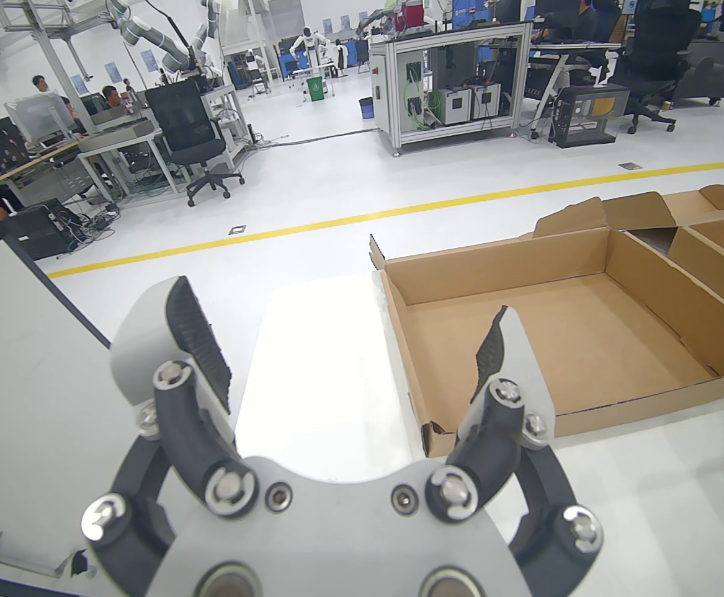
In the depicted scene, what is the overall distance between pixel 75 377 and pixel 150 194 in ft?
11.981

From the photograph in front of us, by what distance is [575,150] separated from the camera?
100.79 inches

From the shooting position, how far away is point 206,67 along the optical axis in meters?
3.090

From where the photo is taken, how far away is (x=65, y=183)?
9.325 feet

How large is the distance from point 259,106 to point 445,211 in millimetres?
5095

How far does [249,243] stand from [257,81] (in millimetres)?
5866

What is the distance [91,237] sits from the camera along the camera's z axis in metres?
2.599

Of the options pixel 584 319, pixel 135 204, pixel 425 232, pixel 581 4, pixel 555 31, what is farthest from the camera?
pixel 135 204

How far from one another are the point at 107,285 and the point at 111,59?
4366 millimetres

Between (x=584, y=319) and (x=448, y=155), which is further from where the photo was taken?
(x=448, y=155)

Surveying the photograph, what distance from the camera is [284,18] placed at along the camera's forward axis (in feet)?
18.003

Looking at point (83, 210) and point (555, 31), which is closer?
point (555, 31)

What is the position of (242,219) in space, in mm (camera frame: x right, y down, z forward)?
(-997, -662, 2387)

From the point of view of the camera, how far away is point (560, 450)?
0.890 feet

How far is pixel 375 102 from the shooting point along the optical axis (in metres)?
3.130

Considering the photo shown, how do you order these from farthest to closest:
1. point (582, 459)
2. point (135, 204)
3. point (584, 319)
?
point (135, 204) > point (584, 319) > point (582, 459)

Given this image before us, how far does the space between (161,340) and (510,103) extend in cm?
376.9

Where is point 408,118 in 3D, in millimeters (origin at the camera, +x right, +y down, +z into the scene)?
(464, -1780, 2893)

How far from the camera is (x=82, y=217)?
2831 millimetres

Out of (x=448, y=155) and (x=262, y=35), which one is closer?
(x=448, y=155)

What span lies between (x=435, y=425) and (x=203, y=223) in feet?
8.924

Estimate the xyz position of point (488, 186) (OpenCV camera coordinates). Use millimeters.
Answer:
(955, -843, 2264)

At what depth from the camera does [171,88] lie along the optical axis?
230.7 cm
